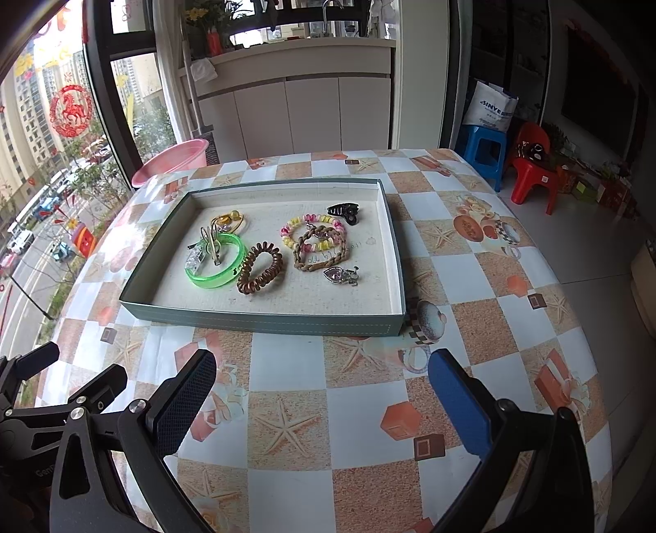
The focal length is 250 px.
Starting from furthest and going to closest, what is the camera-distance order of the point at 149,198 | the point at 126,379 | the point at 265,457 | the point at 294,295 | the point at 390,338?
the point at 149,198 → the point at 294,295 → the point at 390,338 → the point at 265,457 → the point at 126,379

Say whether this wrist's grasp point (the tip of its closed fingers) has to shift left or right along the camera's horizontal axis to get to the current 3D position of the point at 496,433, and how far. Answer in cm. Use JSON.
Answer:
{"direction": "right", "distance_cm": 5.2}

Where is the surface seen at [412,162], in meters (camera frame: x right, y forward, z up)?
(0.171, 0.416, 0.220)

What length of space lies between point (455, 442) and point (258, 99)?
1.536 m

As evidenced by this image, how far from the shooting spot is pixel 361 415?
0.172m

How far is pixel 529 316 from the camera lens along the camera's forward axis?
0.204 metres

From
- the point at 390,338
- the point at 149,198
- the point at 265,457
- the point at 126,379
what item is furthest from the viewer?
the point at 149,198

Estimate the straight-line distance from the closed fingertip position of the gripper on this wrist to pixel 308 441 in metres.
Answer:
0.091

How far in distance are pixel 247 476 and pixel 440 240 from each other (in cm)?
31.7

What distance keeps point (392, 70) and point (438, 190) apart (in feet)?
3.872

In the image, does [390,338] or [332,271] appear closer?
[390,338]

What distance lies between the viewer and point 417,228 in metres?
0.301

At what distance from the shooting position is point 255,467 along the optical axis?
0.147 m

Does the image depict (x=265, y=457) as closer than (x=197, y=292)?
Yes

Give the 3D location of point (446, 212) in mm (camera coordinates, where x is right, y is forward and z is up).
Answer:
(177, 318, 96)

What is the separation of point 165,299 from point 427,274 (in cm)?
29.5

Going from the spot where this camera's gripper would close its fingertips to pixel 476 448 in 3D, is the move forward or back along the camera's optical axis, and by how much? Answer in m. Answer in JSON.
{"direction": "back", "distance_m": 0.073}

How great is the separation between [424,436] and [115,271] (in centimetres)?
42.6

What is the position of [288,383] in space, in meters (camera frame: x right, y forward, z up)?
(-0.027, 0.192, -0.085)

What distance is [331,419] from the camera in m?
0.172

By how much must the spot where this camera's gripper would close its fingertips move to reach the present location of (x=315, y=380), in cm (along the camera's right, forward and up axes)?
(-0.6, 6.4, -4.5)

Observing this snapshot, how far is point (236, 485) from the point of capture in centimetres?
13.6

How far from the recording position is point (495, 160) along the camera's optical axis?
126.1cm

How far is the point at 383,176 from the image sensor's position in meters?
0.387

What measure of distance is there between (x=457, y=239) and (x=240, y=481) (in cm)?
34.3

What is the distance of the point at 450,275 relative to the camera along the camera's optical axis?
0.250 metres

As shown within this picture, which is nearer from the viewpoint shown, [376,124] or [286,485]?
[286,485]
